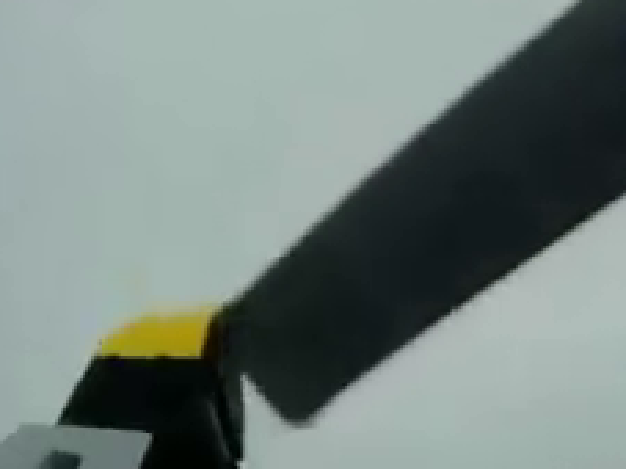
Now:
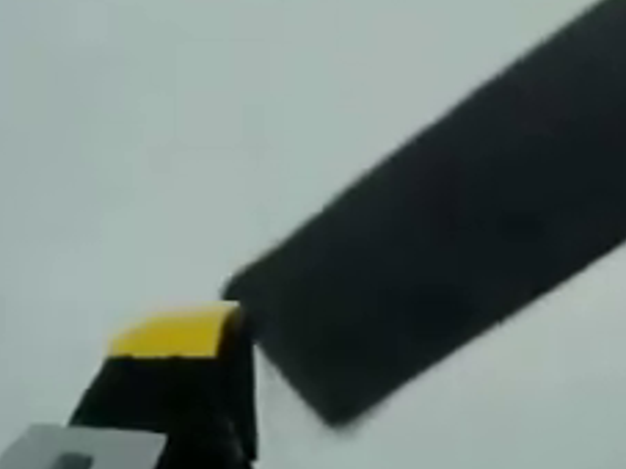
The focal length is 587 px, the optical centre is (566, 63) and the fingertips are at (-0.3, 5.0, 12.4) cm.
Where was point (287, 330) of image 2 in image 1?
[263, 351]
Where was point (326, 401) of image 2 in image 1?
[293, 405]
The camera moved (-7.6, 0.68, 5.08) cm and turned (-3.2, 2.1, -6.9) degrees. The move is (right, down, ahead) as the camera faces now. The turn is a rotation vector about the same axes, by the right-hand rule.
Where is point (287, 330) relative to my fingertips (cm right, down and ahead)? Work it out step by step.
Same point in image 1: (263, 351)
Lens distortion: too large to triangulate
Depth ≈ 21.7 cm
Right of the camera ≈ -12.3 cm
Down from the camera ≈ 11.7 cm
Offset = (right, down, depth) − fingertips = (-12.3, 11.7, 21.7) − (-0.3, 5.0, 12.4) = (-12.0, 6.7, 9.3) cm
Is that point where the fingertips would close? no
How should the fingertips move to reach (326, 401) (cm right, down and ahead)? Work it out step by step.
Same point in image 1: (293, 405)
Lens distortion: too large to triangulate
Depth ≈ 19.8 cm
Right of the camera ≈ -9.9 cm
Down from the camera ≈ 14.0 cm
Offset = (right, down, depth) − fingertips = (-9.9, 14.0, 19.8) − (-0.3, 5.0, 12.4) = (-9.6, 9.0, 7.4) cm
Is that point where the fingertips would close? no
